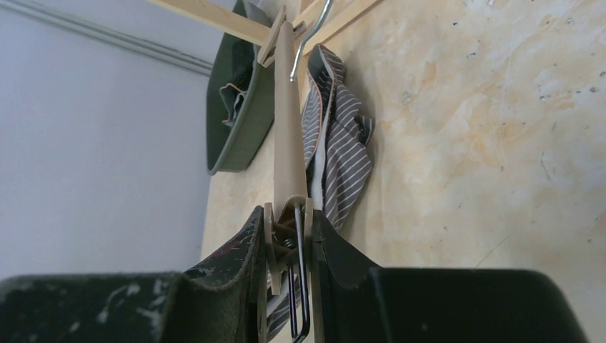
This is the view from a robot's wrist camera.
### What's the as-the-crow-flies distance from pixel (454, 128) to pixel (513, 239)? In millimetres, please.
82 mm

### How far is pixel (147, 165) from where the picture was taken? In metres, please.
0.794 m

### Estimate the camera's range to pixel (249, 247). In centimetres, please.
9.4 cm

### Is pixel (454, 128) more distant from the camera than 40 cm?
no

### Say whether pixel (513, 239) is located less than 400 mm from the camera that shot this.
yes

